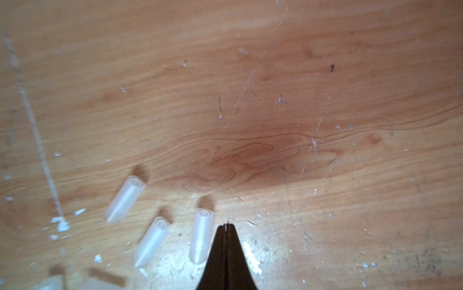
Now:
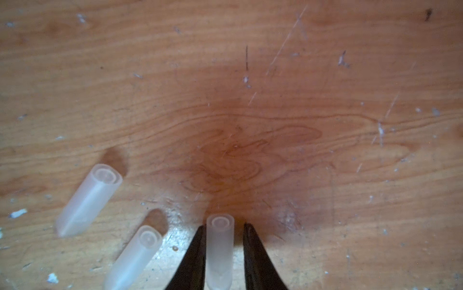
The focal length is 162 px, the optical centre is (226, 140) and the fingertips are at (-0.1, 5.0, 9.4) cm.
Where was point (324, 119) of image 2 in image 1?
[273, 138]
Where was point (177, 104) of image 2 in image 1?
[179, 134]
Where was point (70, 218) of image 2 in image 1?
[113, 211]
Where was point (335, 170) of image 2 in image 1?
[286, 171]
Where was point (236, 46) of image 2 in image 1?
[213, 97]
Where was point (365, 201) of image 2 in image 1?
[312, 194]
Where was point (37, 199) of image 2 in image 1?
[91, 202]
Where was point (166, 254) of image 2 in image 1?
[174, 239]
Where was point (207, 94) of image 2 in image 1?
[197, 127]
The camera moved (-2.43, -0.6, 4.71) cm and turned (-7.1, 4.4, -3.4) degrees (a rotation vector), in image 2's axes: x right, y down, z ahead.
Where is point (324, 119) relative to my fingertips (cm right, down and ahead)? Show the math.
Match in image 1: (273, 138)
Lens distortion: small
With the camera's turn undone = (273, 138) rotated by (7.1, -4.4, 3.4) degrees = (261, 120)
Disparity in x = 261 − 324 = -63 px
Pixels from centre = 261 − 226 = 35 px
Depth = (focal length × move right − pixels from centre × move ahead) ÷ disparity = (162 × (-2.43) − 35 × 4.71) ÷ (-63) = (-393.66 − 164.85) ÷ (-63) = -558.51 ÷ (-63) = 8.9 cm
Right of the camera = (x − centre x) × depth ÷ focal length = (324 − 226) × 8.9 ÷ 162 = 5.4 cm
Down from the camera = (y − centre y) × depth ÷ focal length = (119 − 140) × 8.9 ÷ 162 = -1.2 cm
From the fingertips = (right, down, depth) − fingertips = (5.4, -1.2, 8.9) − (-0.1, 5.0, 9.4) = (5.5, -6.2, -0.5) cm
Between the fingers? no
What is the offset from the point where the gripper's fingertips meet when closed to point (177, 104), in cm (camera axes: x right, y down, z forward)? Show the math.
Match in image 1: (179, 134)
Lens distortion: small
With the camera's turn undone = (179, 134) rotated by (7.1, -4.4, 3.4) degrees = (165, 110)
Disparity in x = 165 − 177 = -12 px
Pixels from centre = 165 − 226 = -61 px
Depth = (focal length × move right − pixels from centre × move ahead) ÷ disparity = (162 × (-2.43) − (-61) × 4.71) ÷ (-12) = (-393.66 − (-287.31)) ÷ (-12) = -106.35 ÷ (-12) = 8.9 cm
Right of the camera = (x − centre x) × depth ÷ focal length = (177 − 226) × 8.9 ÷ 162 = -2.7 cm
Down from the camera = (y − centre y) × depth ÷ focal length = (104 − 140) × 8.9 ÷ 162 = -2.0 cm
From the fingertips = (right, down, depth) − fingertips = (-2.7, -2.0, 8.9) − (-0.1, 5.0, 9.4) = (-2.6, -7.0, -0.5) cm
Between the fingers? no
